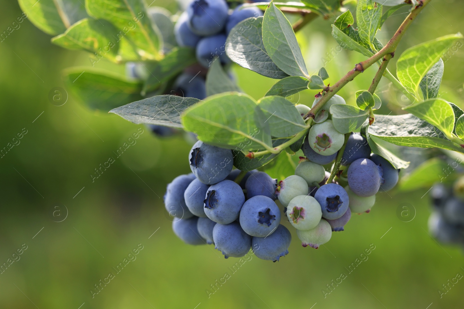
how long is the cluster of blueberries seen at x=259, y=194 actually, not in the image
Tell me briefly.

8.6 cm, roughly.

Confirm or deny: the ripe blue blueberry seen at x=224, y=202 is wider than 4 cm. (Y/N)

N

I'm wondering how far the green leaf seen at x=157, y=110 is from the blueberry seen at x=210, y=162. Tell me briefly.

roughly 2.7 cm

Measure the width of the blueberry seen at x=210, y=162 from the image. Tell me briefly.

Close to 1.6 cm.

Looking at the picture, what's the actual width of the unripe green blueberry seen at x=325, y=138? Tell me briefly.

Just about 1.3 cm.

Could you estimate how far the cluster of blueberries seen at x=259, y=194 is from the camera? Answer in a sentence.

I'd say 14.1 cm.

